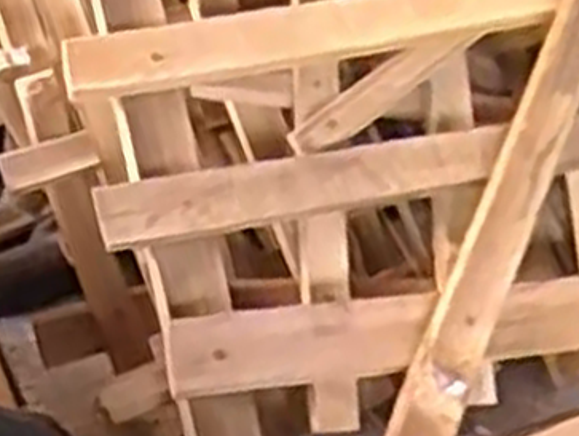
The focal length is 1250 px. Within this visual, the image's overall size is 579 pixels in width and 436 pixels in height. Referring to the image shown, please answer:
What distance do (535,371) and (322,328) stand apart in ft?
0.567

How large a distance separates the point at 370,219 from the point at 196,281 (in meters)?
0.159

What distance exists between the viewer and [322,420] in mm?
649

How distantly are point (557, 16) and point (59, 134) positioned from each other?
0.295 meters

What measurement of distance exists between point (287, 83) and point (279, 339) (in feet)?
0.476

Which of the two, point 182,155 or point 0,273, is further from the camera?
point 0,273

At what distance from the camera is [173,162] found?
2.156 feet

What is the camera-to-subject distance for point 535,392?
2.484 feet

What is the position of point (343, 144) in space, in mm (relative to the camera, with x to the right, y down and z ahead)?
(30, -40, 691)

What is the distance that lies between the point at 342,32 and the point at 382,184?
3.44 inches

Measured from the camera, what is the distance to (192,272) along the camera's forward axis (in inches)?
25.42

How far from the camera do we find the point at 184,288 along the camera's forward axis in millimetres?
643

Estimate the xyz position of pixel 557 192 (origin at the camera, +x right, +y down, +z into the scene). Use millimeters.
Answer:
(152, -15, 734)

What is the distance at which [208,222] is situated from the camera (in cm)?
64.6

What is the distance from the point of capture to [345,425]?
2.145ft

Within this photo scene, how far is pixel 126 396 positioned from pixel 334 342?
0.108 m

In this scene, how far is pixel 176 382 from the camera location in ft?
2.032

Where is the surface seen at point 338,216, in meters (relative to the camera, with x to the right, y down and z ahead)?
(0.026, -0.001, 0.666)

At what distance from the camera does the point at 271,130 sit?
0.715 meters

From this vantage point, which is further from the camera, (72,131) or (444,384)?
(72,131)
